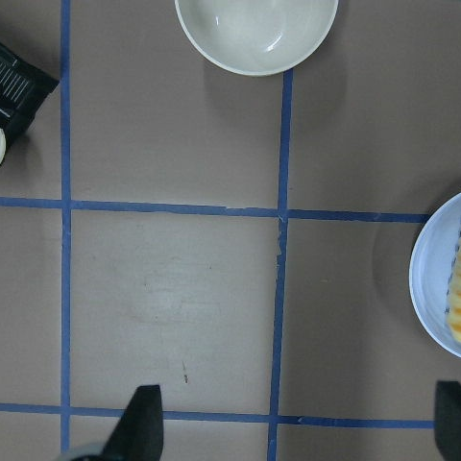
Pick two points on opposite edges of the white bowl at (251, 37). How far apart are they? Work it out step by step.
Physical span ~ 12.5 cm
Opposite edges: (188, 37), (324, 37)
Span in pixels = 324 - 188 = 136 px
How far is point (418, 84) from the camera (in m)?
0.477
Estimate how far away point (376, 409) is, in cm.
51.5
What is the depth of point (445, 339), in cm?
48.7
